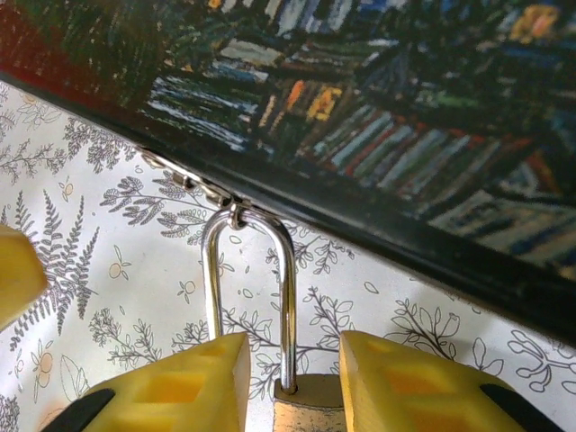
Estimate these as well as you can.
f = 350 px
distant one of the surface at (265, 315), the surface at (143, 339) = The surface at (143, 339)
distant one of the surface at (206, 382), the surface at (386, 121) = The surface at (206, 382)
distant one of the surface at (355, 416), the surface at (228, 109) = The surface at (355, 416)
